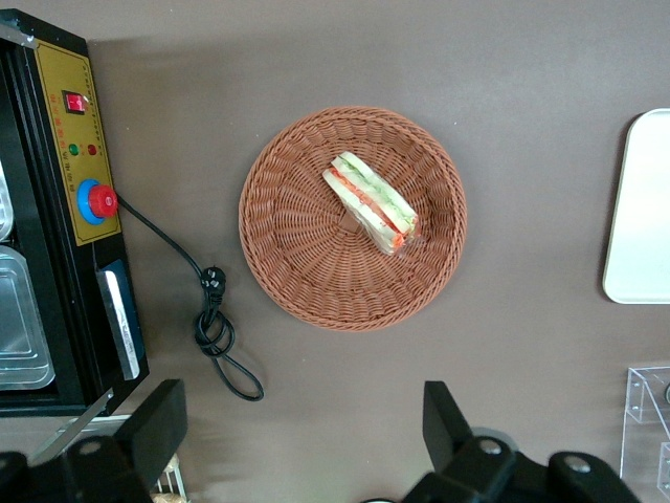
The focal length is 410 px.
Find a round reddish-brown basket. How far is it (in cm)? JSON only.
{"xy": [304, 253], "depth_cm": 57.5}
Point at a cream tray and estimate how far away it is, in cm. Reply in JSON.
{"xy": [642, 210], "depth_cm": 55.1}
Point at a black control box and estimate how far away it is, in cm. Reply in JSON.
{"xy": [72, 178], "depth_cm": 48.1}
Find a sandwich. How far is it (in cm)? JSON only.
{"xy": [371, 202], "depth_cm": 47.1}
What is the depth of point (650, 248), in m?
0.56
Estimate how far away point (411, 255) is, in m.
0.57
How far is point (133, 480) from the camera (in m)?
0.09
